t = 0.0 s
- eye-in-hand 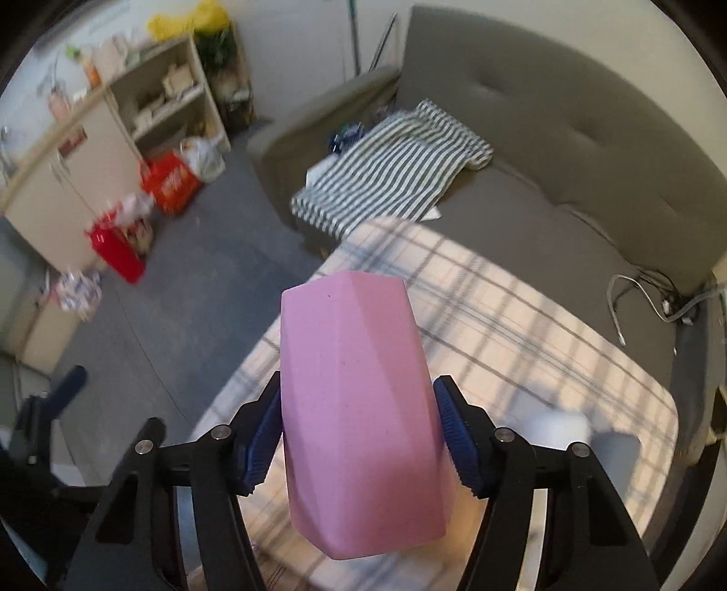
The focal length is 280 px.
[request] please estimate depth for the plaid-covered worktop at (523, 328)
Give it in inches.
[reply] 10.7 inches
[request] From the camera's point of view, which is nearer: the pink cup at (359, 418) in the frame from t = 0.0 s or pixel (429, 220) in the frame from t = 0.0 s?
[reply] the pink cup at (359, 418) in the frame from t = 0.0 s
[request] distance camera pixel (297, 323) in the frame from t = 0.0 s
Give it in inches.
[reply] 4.2 inches
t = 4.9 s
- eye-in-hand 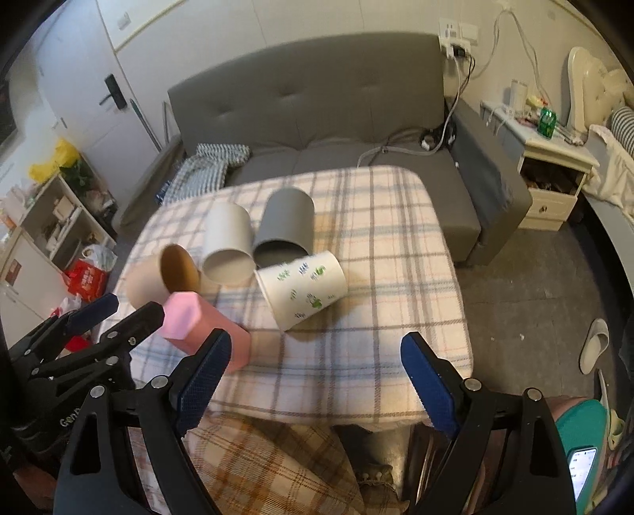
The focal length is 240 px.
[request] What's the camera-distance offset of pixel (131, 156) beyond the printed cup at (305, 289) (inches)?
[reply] 37.0 inches
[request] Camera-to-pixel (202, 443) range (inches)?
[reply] 6.7 inches
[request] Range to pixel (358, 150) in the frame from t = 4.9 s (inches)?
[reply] 32.6 inches
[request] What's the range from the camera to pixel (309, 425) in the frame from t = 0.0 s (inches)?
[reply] 3.4 inches
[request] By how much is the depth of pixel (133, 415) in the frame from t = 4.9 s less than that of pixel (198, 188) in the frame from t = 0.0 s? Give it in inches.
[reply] 45.1 inches
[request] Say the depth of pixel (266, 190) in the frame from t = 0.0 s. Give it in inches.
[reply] 27.6 inches
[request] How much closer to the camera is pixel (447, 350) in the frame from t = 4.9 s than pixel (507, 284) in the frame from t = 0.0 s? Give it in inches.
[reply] 3.0 inches
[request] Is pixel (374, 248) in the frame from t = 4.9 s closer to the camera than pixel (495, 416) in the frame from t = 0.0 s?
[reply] nope
